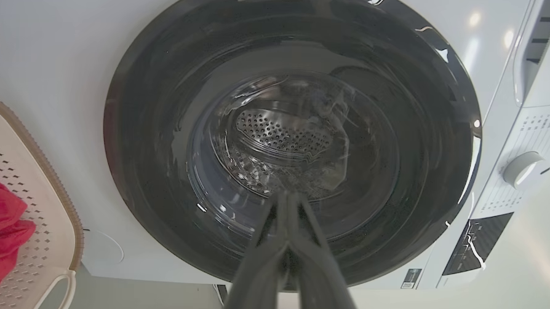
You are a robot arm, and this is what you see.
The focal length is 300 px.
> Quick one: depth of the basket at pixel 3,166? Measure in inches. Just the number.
16.2
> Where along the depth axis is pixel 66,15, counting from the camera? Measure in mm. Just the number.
344
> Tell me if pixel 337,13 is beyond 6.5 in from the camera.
yes
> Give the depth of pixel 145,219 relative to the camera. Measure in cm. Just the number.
47.6
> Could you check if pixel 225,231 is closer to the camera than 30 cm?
no
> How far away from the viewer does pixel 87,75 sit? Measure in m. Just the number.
0.384
